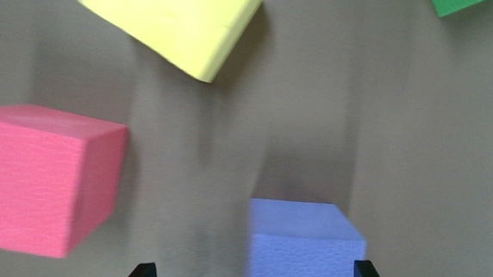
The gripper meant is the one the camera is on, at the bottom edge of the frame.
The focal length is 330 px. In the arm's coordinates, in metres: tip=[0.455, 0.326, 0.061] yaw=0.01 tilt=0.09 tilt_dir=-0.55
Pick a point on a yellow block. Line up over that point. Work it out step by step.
Yellow block: at (177, 3)
Spot straight below the gripper: (255, 260)
Gap right in the picture ≈ -0.032 m
Gap up in the picture ≈ 0.124 m
Picture right, in the arm's axes = (cos(yaw), sin(yaw)) = (cos(0.01), sin(0.01)) = (1.000, 0.010)
Picture up, in the arm's axes = (-sin(yaw), cos(yaw)) = (-0.010, 1.000)
Move = gap right × picture right + gap up × picture up = -0.032 × (1.000, 0.010) + 0.124 × (-0.010, 1.000) = (-0.033, 0.124) m
Target = tip + move = (0.455, 0.326) + (-0.033, 0.124) = (0.422, 0.450) m
Length of the move = √((-0.033)² + 0.124²) = 0.128 m
Lined up before moving (within 0.02 m)? 0.128 ≥ 0.02, so no
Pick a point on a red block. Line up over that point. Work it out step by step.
Red block: at (56, 178)
Spot straight below the gripper: (255, 260)
Gap right in the picture ≈ -0.092 m
Gap up in the picture ≈ 0.047 m
Picture right, in the arm's axes = (cos(yaw), sin(yaw)) = (cos(0.01), sin(0.01)) = (1.000, 0.010)
Picture up, in the arm's axes = (-sin(yaw), cos(yaw)) = (-0.010, 1.000)
Move = gap right × picture right + gap up × picture up = -0.092 × (1.000, 0.010) + 0.047 × (-0.010, 1.000) = (-0.092, 0.046) m
Target = tip + move = (0.455, 0.326) + (-0.092, 0.046) = (0.363, 0.372) m
Length of the move = √((-0.092)² + 0.046²) = 0.103 m
Lined up before moving (within 0.02 m)? 0.103 ≥ 0.02, so no
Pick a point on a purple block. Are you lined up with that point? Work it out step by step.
Purple block: at (302, 269)
Spot straight below the gripper: (255, 260)
Gap right in the picture ≈ 0.024 m
Gap up in the picture ≈ -0.006 m
Picture right, in the arm's axes = (cos(yaw), sin(yaw)) = (cos(0.01), sin(0.01)) = (1.000, 0.010)
Picture up, in the arm's axes = (-sin(yaw), cos(yaw)) = (-0.010, 1.000)
Move = gap right × picture right + gap up × picture up = 0.024 × (1.000, 0.010) + (-0.006) × (-0.010, 1.000) = (0.024, -0.006) m
Target = tip + move = (0.455, 0.326) + (0.024, -0.006) = (0.479, 0.320) m
Length of the move = √(0.024² + (-0.006)²) = 0.025 m
Lined up (within 0.02 m)? 0.025 ≥ 0.02, so no
